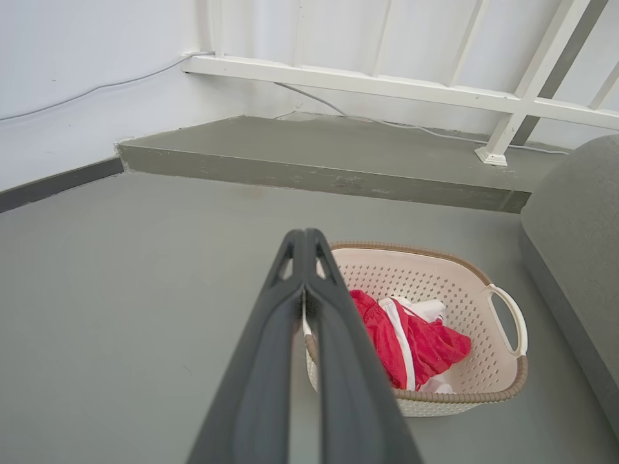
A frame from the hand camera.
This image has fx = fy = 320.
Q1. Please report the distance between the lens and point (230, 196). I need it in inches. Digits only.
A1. 28.7

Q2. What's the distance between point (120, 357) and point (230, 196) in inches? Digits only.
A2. 15.8

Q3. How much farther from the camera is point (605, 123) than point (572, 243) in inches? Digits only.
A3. 10.4

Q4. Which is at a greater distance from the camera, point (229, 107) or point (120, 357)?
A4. point (229, 107)

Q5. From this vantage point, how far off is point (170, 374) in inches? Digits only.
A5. 17.5

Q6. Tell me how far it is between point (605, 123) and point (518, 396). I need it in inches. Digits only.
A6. 28.5

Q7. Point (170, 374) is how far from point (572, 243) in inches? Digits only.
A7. 25.5

